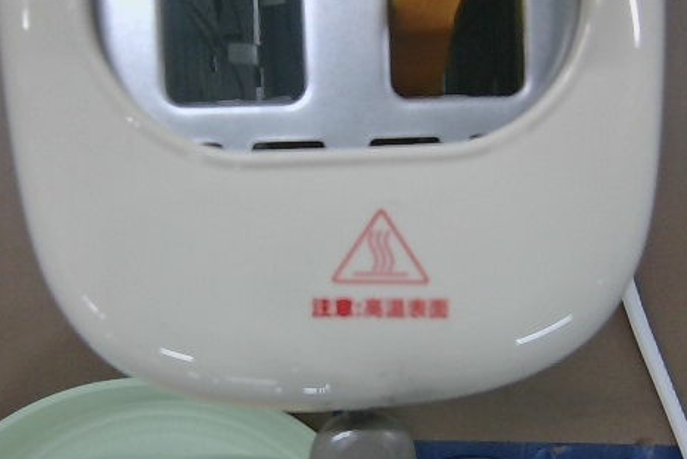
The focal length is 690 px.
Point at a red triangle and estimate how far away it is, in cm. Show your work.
Location: (381, 257)
Edge pixels: (380, 210), (380, 284)
Size in the image = 284 - 210 = 74 px
Actual size ≈ 1.4 cm
Depth = focal length * actual size / size in the image = 690 * 1.4 / 74 = 13.1 cm
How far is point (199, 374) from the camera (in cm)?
12.9
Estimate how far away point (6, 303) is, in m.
0.28
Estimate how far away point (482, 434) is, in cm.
29.0
